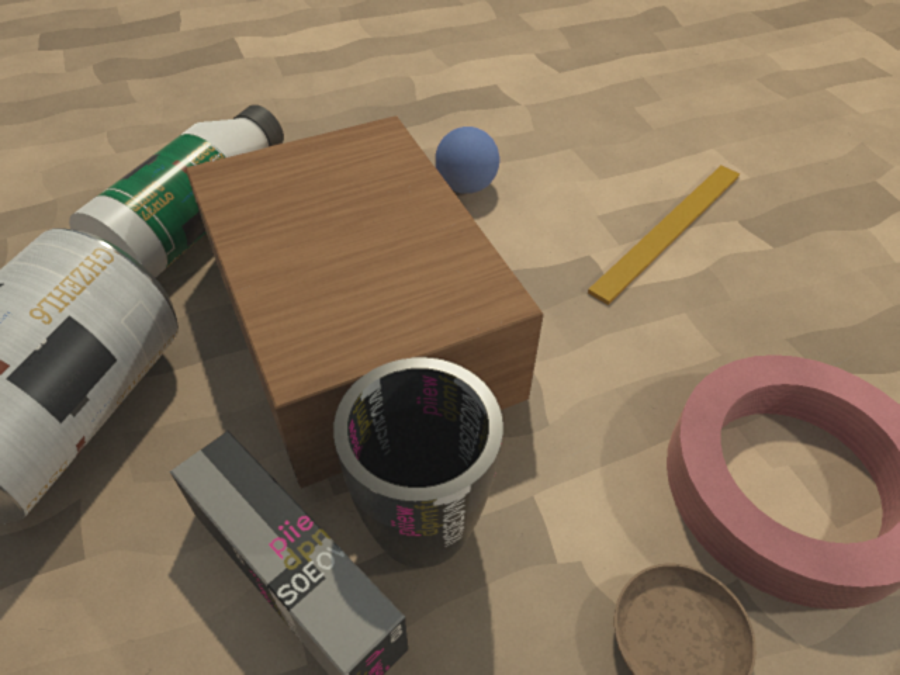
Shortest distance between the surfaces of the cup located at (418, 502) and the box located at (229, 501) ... 1.3 cm
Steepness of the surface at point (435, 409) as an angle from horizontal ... 86°
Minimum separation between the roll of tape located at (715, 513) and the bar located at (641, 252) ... 7.2 cm
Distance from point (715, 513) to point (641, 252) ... 17.4 cm
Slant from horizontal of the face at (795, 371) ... 0°
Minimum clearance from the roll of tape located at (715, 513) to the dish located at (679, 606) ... 1.2 cm
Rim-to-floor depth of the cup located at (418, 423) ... 7.4 cm
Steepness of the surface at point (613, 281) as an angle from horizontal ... 1°
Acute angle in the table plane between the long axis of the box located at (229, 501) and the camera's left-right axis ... 45°
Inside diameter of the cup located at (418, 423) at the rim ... 4.9 cm
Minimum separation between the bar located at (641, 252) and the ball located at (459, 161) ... 9.1 cm
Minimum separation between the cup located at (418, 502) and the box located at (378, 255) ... 0.8 cm
